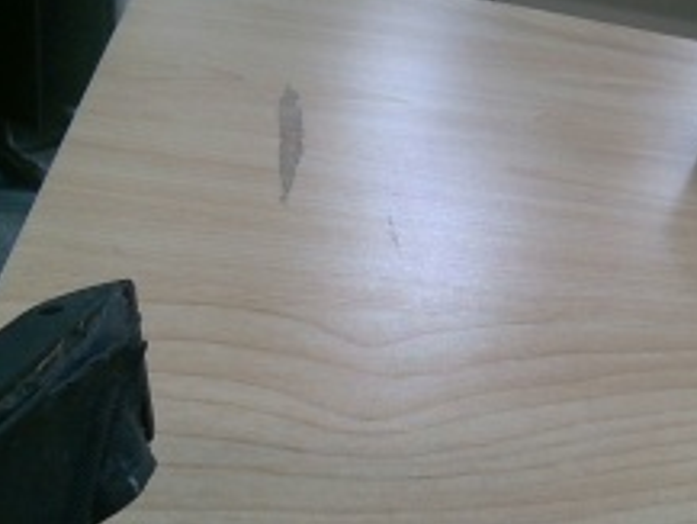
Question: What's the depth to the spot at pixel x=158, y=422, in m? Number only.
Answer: 0.155

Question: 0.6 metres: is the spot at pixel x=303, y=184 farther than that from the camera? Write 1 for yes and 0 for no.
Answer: 0

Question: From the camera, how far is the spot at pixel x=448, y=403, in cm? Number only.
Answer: 17.2

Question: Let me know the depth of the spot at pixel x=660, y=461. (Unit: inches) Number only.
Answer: 6.5

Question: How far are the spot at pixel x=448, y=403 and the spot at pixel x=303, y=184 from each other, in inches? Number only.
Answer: 4.1

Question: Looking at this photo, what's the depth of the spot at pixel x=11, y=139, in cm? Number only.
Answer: 128.0

